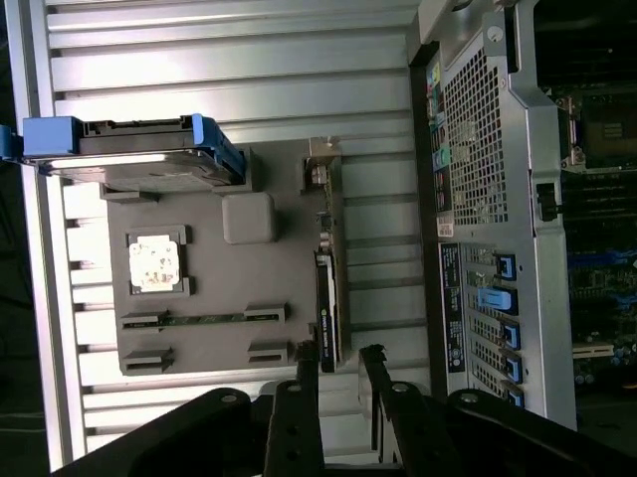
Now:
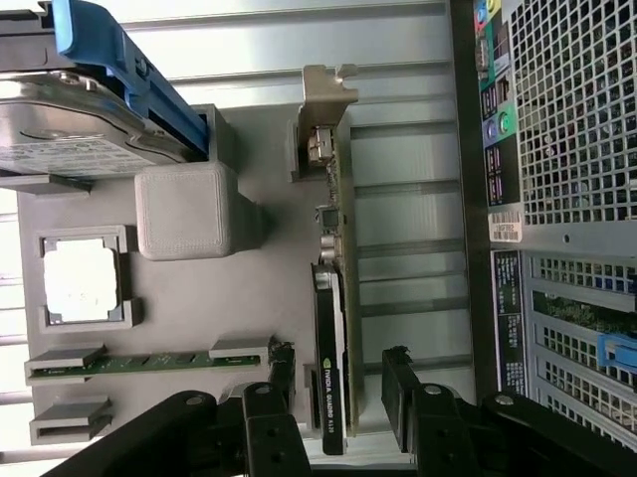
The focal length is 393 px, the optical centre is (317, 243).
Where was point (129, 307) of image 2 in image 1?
[188, 282]
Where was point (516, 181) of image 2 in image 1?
[449, 196]
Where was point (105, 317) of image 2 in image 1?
[170, 289]
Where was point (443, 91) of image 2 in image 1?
[407, 130]
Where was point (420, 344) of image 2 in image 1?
[391, 310]
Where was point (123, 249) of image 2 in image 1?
[183, 242]
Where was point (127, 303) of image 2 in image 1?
[186, 279]
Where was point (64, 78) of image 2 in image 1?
[190, 152]
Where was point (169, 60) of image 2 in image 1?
[213, 108]
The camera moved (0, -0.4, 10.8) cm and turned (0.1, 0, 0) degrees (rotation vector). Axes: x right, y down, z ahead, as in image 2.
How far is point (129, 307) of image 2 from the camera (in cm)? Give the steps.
In image 1: (188, 282)
Lens distortion: small
With the camera's turn undone = (188, 282) rotated by (-0.1, 0, 0) degrees = (188, 283)
Parallax in x = 188 - 129 = 59 px
Pixels from centre = 188 - 317 = -129 px
Depth = (focal length * move right - pixels from centre * move ahead) / parallax = (393 * 0 - (-129) * 10.8) / 59 = (0 - (-1393.2)) / 59 = 1393.2 / 59 = 23.6 cm
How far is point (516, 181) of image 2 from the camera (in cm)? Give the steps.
In image 1: (449, 196)
Lens distortion: small
With the camera's turn undone = (449, 196) rotated by (-0.1, 0, 0) degrees = (449, 197)
Parallax in x = 449 - 516 = -67 px
Pixels from centre = 449 - 317 = 132 px
Depth = (focal length * move right - pixels from centre * move ahead) / parallax = (393 * 0 - 132 * 10.8) / (-67) = (0 - 1425.6) / (-67) = -1425.6 / (-67) = 21.3 cm
